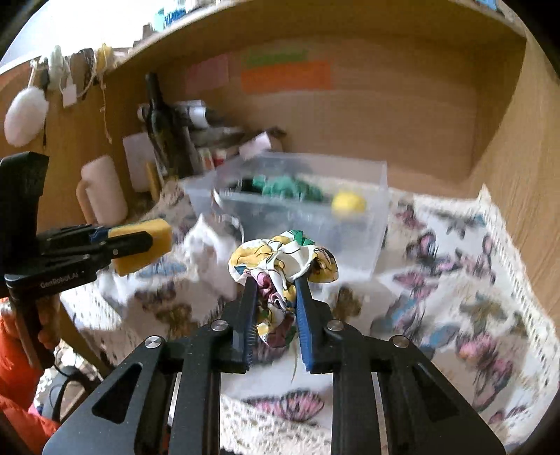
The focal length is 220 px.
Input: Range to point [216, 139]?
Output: 0.391 metres
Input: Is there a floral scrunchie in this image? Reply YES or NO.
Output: YES
